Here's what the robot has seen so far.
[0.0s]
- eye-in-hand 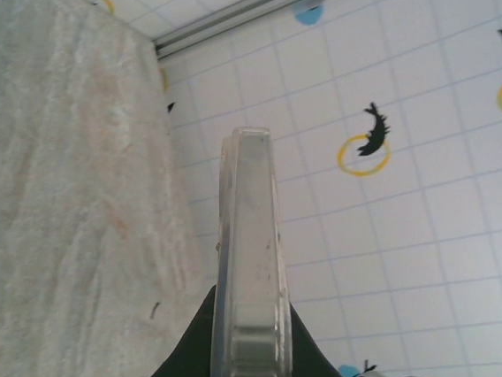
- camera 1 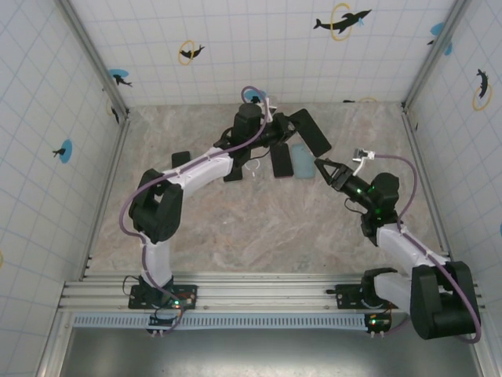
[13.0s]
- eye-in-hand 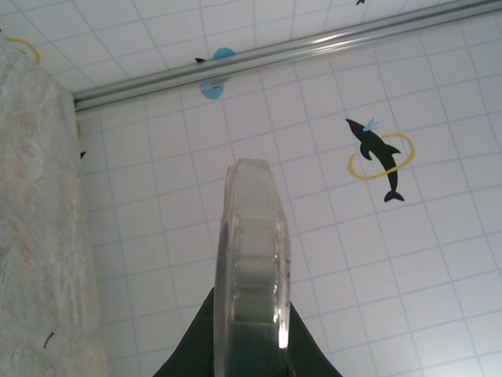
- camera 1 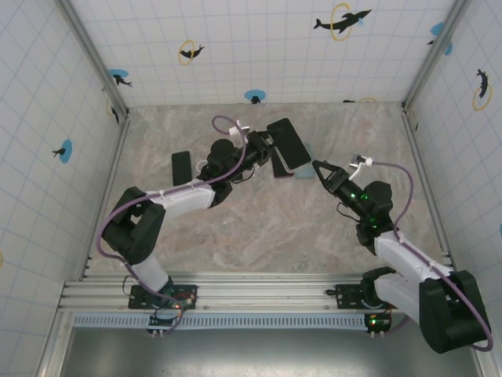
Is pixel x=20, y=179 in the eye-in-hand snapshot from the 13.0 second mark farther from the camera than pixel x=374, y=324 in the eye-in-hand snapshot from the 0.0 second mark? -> no
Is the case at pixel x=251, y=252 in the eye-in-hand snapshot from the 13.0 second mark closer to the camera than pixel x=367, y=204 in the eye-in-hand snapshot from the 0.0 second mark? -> yes
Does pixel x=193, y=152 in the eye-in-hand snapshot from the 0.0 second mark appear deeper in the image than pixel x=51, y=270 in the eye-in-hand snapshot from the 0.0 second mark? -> yes
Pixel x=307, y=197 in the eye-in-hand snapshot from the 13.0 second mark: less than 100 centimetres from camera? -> yes
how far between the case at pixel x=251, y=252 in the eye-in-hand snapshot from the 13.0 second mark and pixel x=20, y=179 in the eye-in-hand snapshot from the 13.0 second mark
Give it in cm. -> 48.0
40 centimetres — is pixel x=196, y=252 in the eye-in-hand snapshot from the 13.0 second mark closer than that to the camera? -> no
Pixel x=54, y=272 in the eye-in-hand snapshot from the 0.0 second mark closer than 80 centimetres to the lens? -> yes
